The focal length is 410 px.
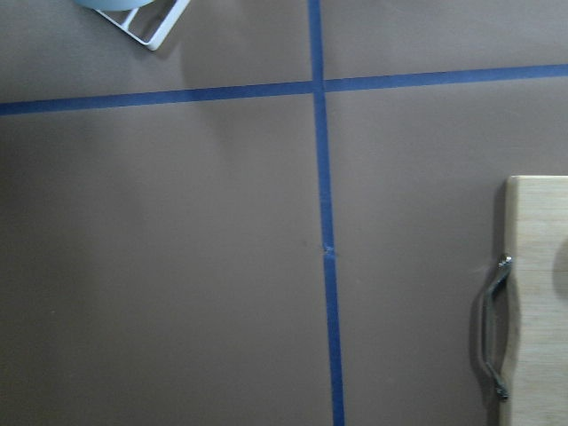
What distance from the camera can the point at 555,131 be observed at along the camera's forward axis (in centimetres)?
32.8

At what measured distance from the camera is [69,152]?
345 millimetres

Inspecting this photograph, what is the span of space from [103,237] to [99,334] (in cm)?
8.2

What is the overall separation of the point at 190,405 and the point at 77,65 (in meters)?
0.300

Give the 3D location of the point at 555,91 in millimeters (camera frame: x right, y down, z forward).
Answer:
(215, -98, 327)

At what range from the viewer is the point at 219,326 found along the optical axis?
0.345 metres

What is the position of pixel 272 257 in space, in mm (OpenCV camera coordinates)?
(-9, 35, 341)

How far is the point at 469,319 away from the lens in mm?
336

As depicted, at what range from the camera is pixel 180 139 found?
0.340m

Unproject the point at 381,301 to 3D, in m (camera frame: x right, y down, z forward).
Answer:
(0.079, 0.071, 0.339)

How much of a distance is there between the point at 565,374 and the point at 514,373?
0.039m

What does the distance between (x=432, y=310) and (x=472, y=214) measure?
0.084 m

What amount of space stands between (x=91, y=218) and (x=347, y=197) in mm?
214

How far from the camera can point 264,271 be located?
1.122ft

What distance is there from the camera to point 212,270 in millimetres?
344

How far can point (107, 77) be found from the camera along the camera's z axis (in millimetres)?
341

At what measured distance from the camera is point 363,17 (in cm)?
33.1

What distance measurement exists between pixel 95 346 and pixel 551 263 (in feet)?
1.230
